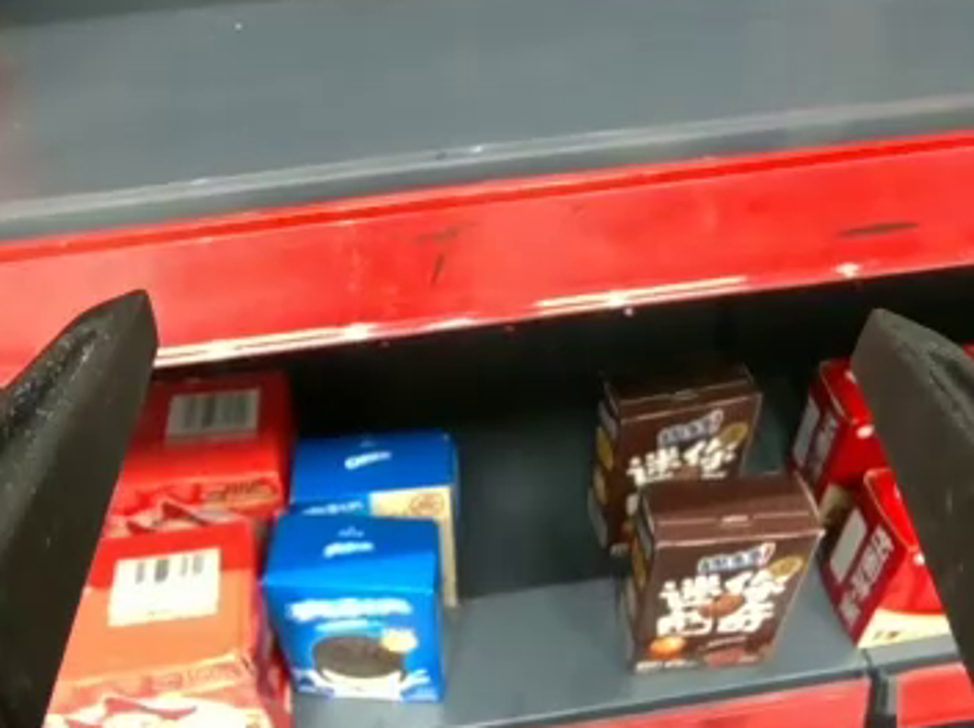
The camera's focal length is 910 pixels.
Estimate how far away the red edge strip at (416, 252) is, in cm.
27.7
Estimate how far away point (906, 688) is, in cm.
58.1
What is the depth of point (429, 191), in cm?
25.3
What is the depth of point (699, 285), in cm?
27.1
